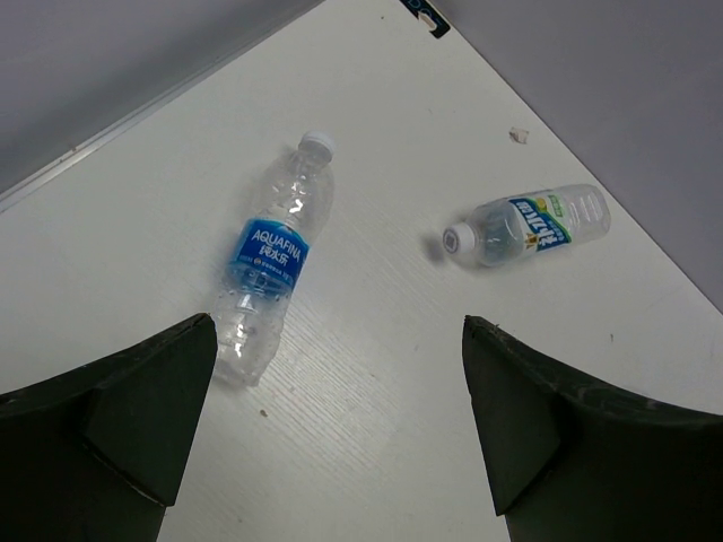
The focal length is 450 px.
Estimate, in the real 3D scene, the distance from pixel [536, 245] to pixel [355, 440]. Round it.
Looks like 25 centimetres.
Give me the range from the camera to pixel [167, 484]. Round it.
That's 11 centimetres.
Can you tell how far pixel [101, 123] is from the camera? Round it.
Roughly 38 centimetres.
